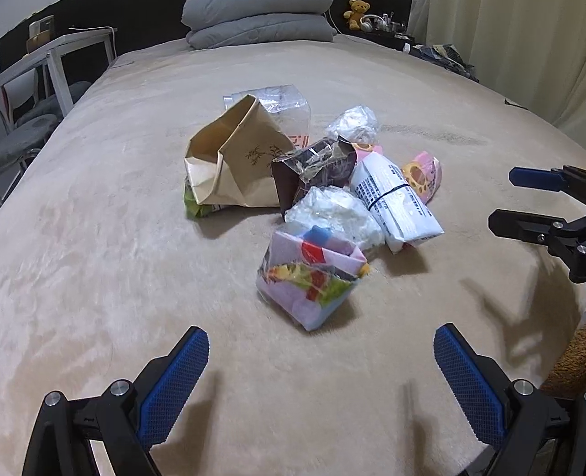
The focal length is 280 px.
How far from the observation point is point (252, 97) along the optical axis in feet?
0.57

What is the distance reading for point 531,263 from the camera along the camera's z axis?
7.77 inches

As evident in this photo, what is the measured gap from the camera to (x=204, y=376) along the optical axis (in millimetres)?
130

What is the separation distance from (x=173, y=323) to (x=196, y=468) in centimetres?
8.4

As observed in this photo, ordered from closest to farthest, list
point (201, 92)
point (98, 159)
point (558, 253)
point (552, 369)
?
point (558, 253) → point (552, 369) → point (98, 159) → point (201, 92)

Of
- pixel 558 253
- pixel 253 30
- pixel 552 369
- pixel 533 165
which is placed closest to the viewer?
pixel 558 253

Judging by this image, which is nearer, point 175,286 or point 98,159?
point 175,286

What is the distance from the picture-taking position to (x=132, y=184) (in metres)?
0.24

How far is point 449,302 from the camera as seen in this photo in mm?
170

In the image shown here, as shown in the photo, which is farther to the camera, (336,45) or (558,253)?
(336,45)

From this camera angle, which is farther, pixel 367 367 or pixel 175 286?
pixel 175 286

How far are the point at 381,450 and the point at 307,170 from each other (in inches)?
6.65

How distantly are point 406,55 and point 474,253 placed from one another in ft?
4.49

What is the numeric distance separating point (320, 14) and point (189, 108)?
3.782 feet

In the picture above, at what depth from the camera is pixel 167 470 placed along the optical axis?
0.304 ft

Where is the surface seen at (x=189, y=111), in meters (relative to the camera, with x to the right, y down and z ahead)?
(-0.155, -0.186, 0.364)

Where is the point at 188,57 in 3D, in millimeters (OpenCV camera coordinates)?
(-382, -631, 791)

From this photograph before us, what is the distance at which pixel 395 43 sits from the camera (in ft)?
4.75

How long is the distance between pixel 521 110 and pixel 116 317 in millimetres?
1144

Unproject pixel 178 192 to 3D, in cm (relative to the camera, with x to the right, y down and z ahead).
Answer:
(-10.2, -4.1, 23.3)

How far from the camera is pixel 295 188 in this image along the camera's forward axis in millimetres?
186

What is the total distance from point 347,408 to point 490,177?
12.38 inches

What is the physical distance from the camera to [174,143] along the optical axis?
0.29 m
